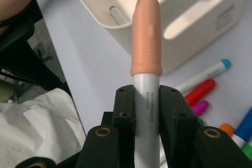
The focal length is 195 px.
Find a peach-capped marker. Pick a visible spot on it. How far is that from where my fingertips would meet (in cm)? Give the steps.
Where the fingertips would meet: pixel (142, 98), depth ≈ 11.2 cm
Peach-capped marker: pixel (145, 38), depth ≈ 10.9 cm
Forward = object depth - fingertip depth = 10.9 - 11.2 = -0.3 cm
Right of the fingertips ≈ 0.2 cm
Down from the fingertips ≈ -3.4 cm
Straight-line distance = sqrt(forward^2 + right^2 + down^2) = sqrt((-0.3)^2 + 0.2^2 + (-3.4)^2) = 3.4 cm
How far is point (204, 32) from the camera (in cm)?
24.7
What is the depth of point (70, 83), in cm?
38.6
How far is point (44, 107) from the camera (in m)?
0.436
